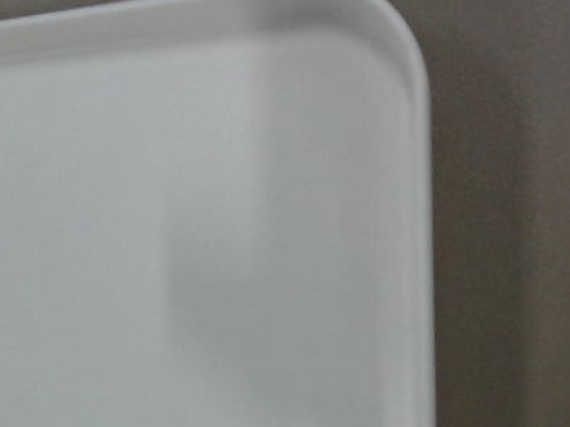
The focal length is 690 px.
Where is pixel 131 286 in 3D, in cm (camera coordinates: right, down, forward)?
(-4.7, 2.3, 22.1)

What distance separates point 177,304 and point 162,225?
0.025m

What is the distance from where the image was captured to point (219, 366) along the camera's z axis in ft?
0.678

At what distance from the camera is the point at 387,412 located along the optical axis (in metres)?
0.185

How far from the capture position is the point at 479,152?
0.576 ft

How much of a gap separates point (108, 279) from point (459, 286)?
4.36 inches

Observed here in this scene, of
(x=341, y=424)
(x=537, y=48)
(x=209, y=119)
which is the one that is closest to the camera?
(x=537, y=48)

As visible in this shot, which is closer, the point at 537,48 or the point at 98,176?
the point at 537,48

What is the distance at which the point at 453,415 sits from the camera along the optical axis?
0.583 feet

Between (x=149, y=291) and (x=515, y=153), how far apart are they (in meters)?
0.117

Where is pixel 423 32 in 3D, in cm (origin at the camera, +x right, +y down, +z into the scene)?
(3.7, -4.9, 18.3)

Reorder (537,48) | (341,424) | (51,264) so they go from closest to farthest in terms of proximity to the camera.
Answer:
1. (537,48)
2. (341,424)
3. (51,264)

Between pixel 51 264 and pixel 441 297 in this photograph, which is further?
pixel 51 264

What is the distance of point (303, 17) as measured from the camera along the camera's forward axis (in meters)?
0.196

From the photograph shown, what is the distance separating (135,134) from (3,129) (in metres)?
0.054

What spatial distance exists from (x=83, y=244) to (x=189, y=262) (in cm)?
4.0

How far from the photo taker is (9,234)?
0.794 feet

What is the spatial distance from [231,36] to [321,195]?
0.056 metres

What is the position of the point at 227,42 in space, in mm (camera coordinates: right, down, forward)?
(-17, -52, 210)

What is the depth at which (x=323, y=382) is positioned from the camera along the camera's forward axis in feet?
0.633

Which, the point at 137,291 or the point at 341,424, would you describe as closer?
the point at 341,424

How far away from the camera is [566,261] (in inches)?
6.55

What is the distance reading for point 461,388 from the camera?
6.97 inches
